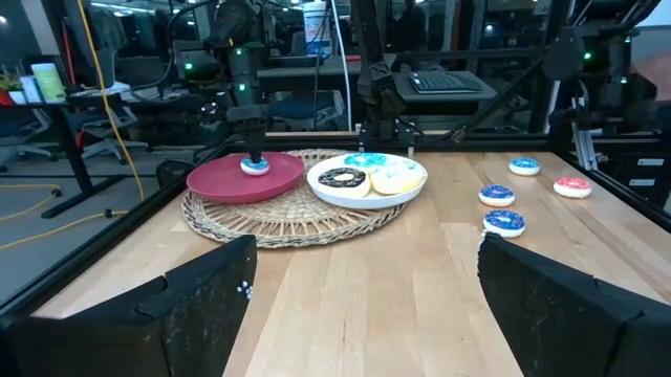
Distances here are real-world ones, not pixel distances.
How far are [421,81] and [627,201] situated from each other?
68.2 centimetres

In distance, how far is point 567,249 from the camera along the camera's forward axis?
1.302ft

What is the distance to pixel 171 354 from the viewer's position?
60 millimetres

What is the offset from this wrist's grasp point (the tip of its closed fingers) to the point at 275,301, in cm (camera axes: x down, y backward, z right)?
(9.0, -22.9, -7.3)

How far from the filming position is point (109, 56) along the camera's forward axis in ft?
5.79

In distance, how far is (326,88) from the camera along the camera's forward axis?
3.229 feet

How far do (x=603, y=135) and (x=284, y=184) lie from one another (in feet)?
2.18

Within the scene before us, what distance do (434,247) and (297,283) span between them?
171 mm

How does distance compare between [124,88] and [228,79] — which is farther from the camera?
[124,88]

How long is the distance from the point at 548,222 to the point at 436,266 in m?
0.19

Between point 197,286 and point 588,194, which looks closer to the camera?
point 197,286

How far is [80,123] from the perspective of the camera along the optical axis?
2374 millimetres

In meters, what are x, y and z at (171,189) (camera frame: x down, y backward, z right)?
(-0.005, -0.580, -0.287)

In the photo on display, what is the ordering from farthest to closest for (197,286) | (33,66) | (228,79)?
(33,66)
(228,79)
(197,286)

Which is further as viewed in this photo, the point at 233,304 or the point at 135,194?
the point at 135,194

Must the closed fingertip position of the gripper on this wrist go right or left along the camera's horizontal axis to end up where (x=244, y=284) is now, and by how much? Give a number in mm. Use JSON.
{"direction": "left", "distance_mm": 36}

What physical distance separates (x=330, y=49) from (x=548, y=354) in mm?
1241

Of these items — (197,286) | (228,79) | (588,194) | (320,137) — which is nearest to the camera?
(197,286)

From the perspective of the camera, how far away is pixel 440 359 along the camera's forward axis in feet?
0.89

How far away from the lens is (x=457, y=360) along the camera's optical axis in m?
0.27

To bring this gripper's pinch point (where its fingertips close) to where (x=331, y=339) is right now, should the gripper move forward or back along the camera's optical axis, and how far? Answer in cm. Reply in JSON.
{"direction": "forward", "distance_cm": 18.3}

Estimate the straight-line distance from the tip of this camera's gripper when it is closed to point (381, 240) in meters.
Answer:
0.33

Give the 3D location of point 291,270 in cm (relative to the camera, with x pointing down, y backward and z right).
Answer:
(8.8, -38.2, -5.2)

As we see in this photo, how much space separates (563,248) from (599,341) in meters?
0.40

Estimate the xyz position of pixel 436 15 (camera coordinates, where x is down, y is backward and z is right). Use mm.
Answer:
(-1407, -2676, 780)

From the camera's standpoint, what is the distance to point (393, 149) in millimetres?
743

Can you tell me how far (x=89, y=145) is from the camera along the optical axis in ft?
8.03
